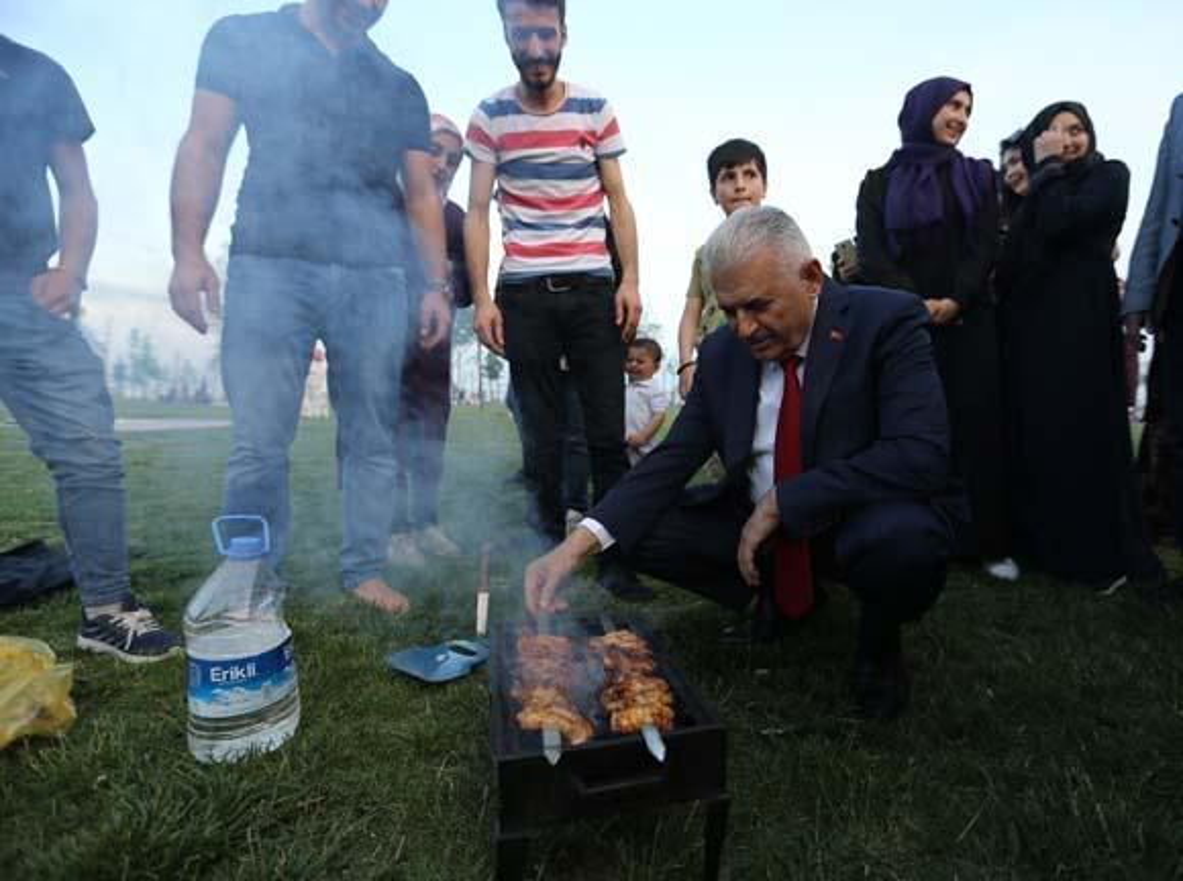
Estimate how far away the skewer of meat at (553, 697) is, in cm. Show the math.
Opposite edges: (555, 634), (551, 765)
True size ~ 37.0 cm
Apparent size = sqrt((555 - 551)**2 + (765 - 634)**2) = 131 px
Focal length ~ 680 px
Distance from the camera = focal length * true size / apparent size = 680 * 37.0 / 131 = 192.1 cm
